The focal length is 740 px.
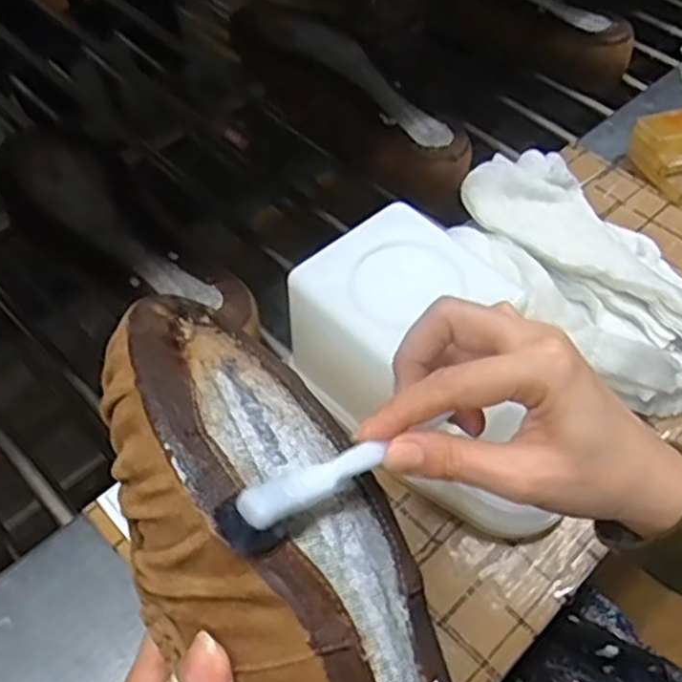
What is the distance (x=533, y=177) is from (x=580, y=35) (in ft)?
1.036

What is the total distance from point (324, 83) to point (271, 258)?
0.597 ft

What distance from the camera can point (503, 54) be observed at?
0.783 meters

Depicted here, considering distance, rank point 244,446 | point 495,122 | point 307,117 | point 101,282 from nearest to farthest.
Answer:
1. point 244,446
2. point 101,282
3. point 307,117
4. point 495,122

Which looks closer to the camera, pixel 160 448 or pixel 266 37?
pixel 160 448

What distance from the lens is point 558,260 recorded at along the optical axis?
0.512 m

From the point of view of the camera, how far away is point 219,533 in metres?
0.251

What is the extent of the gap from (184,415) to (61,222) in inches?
14.39

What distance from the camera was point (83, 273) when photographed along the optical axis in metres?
0.552

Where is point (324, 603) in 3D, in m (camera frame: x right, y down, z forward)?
(-0.006, 0.091, 0.260)

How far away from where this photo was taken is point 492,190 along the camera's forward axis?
54.0 cm

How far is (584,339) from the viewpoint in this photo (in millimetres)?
477

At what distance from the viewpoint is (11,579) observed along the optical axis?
433 millimetres

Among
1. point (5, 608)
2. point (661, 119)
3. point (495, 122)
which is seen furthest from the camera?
point (495, 122)

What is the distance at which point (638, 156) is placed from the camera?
64.1cm

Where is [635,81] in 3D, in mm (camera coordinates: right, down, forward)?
(320, -281, 792)

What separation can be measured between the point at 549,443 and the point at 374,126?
1.487ft

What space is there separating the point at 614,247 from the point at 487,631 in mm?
280

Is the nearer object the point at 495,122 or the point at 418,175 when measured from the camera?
the point at 418,175

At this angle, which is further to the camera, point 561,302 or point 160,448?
point 561,302

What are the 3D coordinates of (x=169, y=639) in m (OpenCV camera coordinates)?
(-0.060, 0.104, 0.262)

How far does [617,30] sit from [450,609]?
606 mm

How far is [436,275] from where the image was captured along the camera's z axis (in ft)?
1.368
